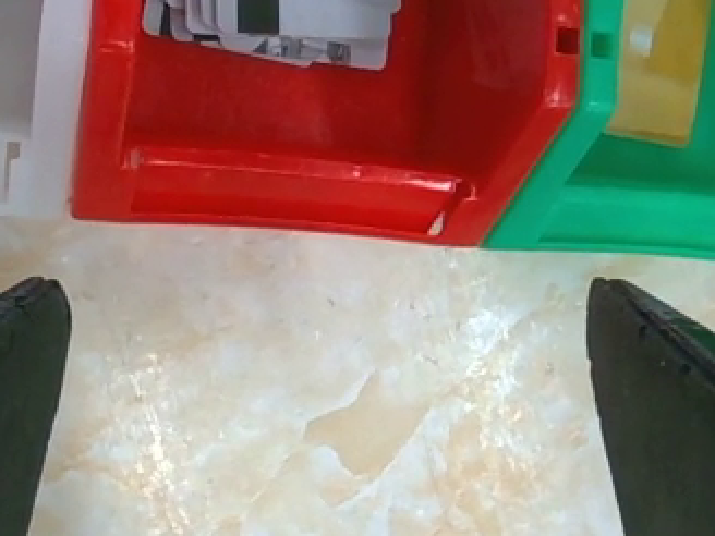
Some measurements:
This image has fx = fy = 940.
Which would the camera see as farther away: point (439, 463) or point (482, 35)?
1) point (482, 35)
2) point (439, 463)
Answer: 2) point (439, 463)
between point (371, 473) and point (711, 419) which is further from camera
1) point (711, 419)
2) point (371, 473)
Answer: 2) point (371, 473)
Range to point (253, 260)?
1) 17 cm
2) 87 cm
3) 30 cm
4) 51 cm
Answer: 3) 30 cm
Distance of point (192, 96) relative to point (439, 463)?
1) 22 cm
2) 15 cm
3) 34 cm
Answer: 2) 15 cm
Would you say point (192, 96) or point (559, 279) is farther from the camera?
1) point (192, 96)
2) point (559, 279)
Answer: 2) point (559, 279)
